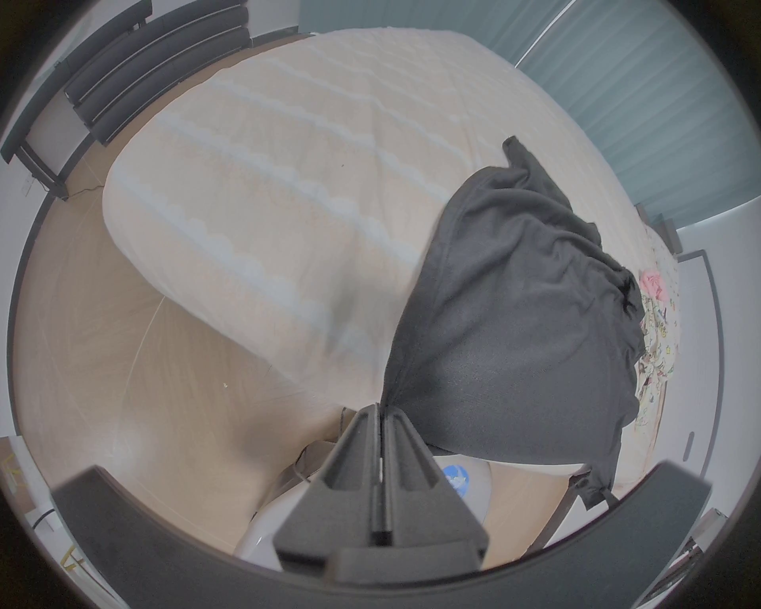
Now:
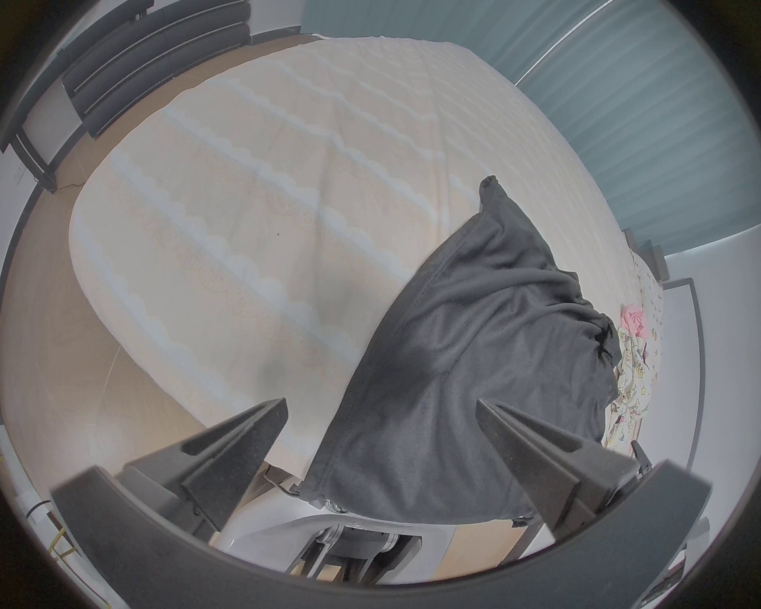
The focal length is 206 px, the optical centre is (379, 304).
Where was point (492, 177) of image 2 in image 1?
[513, 137]
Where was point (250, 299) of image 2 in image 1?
[322, 213]
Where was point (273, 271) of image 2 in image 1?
[342, 192]
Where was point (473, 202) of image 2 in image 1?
[498, 157]
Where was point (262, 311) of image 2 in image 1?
[335, 222]
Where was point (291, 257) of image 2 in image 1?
[357, 182]
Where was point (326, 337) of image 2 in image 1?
[394, 247]
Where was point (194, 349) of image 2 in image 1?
[262, 260]
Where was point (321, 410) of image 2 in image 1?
[394, 316]
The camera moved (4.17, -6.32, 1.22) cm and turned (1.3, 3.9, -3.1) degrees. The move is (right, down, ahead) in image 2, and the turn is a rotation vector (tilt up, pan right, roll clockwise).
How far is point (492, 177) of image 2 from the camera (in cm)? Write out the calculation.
Match in image 1: (513, 137)
Lens distortion: too large to triangulate
Estimated depth: about 22.0 cm
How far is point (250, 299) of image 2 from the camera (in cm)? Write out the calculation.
Match in image 1: (322, 213)
Lens distortion: too large to triangulate
Estimated depth: about 12.9 cm
